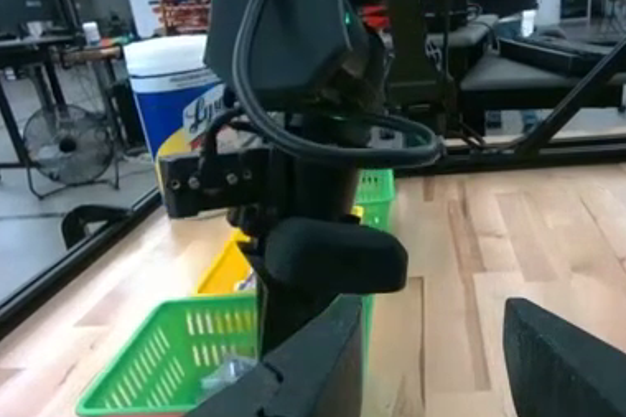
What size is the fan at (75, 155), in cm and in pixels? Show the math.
Actual size: about 53.2 cm
Edge pixels: (51, 107), (89, 182)
Apparent size = sqrt((89 - 51)^2 + (182 - 107)^2) = 84 px
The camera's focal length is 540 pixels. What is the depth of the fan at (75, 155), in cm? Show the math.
Depth = focal length * actual size / apparent size = 540 * 53.2 / 84 = 342.0 cm
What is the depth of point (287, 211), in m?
0.25
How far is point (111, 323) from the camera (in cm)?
49.4
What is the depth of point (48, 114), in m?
3.46
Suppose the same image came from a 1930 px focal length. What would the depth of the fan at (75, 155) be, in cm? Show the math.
Depth = focal length * actual size / apparent size = 1930 * 53.2 / 84 = 1222.3 cm
